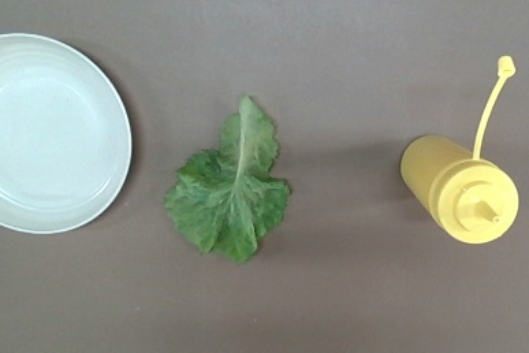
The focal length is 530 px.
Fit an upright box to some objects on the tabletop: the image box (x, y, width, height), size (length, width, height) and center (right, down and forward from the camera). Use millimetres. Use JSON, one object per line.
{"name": "yellow squeeze bottle", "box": [401, 56, 118, 188], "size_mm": [136, 64, 174], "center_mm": [182, -30, 449]}
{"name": "green lettuce leaf", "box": [164, 96, 126, 167], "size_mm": [152, 112, 18], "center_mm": [-29, 12, 556]}

